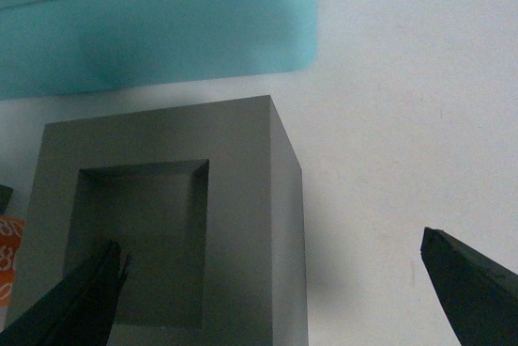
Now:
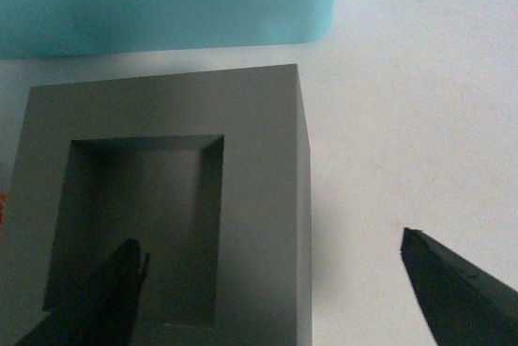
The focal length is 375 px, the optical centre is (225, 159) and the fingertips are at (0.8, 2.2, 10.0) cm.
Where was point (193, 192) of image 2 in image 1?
[185, 211]
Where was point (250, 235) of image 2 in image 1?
[231, 248]
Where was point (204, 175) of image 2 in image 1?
[194, 196]
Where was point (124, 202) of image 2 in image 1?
[125, 223]
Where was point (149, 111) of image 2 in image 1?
[145, 141]
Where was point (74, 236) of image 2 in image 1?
[82, 254]
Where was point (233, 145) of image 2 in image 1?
[217, 168]
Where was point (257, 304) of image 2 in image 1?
[239, 307]
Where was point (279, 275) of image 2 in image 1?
[257, 282]
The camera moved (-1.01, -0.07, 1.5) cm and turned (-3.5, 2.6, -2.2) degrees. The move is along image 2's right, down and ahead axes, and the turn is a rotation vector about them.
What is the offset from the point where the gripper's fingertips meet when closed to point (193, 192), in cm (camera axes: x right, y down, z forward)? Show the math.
Match in image 1: (185, 211)
Lens distortion: small
Corrected for the turn = (185, 211) rotated by (3.5, -2.6, 2.2) degrees = (166, 186)
Shift in x = 166 − 193 = -27 px
Pixels from centre = 166 − 225 = -59 px
Depth = (focal length × move right − pixels from centre × move ahead) / shift = (375 × (-1.01) − (-59) × 1.5) / (-27) = (-378.75 − (-88.5)) / (-27) = -290.25 / (-27) = 10.8 cm
Right of the camera = (x − centre x) × depth / focal length = (193 − 225) × 10.8 / 375 = -0.9 cm
Down from the camera = (y − centre y) × depth / focal length = (192 − 159) × 10.8 / 375 = 1.0 cm
Offset = (right, down, depth) − fingertips = (-0.9, 1.0, 10.8) − (0.8, 2.2, 10.0) = (-1.7, -1.2, 0.8) cm
Would closing now pinch that exact spot? maybe
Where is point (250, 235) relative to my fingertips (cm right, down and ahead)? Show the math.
Match in image 1: (231, 248)
Lens distortion: small
Corrected for the turn = (231, 248) rotated by (3.5, -2.6, 2.2) degrees = (211, 224)
Shift in x = 211 − 250 = -39 px
Pixels from centre = 211 − 225 = -14 px
Depth = (focal length × move right − pixels from centre × move ahead) / shift = (375 × (-1.01) − (-14) × 1.5) / (-39) = (-378.75 − (-21)) / (-39) = -357.75 / (-39) = 9.2 cm
Right of the camera = (x − centre x) × depth / focal length = (250 − 225) × 9.2 / 375 = 0.6 cm
Down from the camera = (y − centre y) × depth / focal length = (235 − 159) × 9.2 / 375 = 1.9 cm
Offset = (right, down, depth) − fingertips = (0.6, 1.9, 9.2) − (0.8, 2.2, 10.0) = (-0.2, -0.3, -0.8) cm
Would closing now pinch that exact spot? yes
